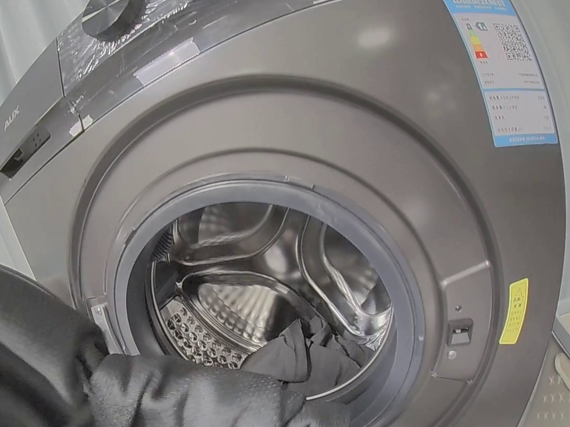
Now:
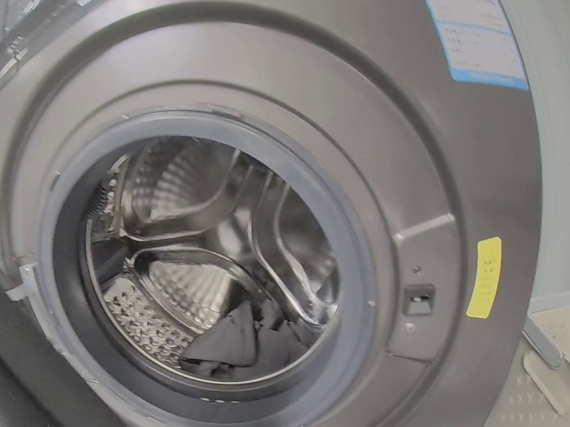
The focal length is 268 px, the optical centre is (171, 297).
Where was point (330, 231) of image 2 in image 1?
[387, 279]
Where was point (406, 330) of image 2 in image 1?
[448, 356]
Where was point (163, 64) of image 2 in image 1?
[232, 132]
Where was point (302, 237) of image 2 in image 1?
[343, 251]
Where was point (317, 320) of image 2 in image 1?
[363, 332]
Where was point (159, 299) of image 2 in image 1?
[208, 317]
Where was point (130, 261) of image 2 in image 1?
[179, 284]
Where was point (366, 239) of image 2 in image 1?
[416, 286]
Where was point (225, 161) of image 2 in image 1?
hidden
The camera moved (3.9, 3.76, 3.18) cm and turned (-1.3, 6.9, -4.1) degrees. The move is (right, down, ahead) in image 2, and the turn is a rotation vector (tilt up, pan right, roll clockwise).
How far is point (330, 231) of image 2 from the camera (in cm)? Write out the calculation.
Same point in image 1: (387, 279)
Lens distortion: too large to triangulate
Estimated depth ≈ 15.5 cm
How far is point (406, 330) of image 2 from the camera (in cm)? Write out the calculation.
Same point in image 1: (448, 356)
Lens distortion: too large to triangulate
Estimated depth ≈ 15.4 cm
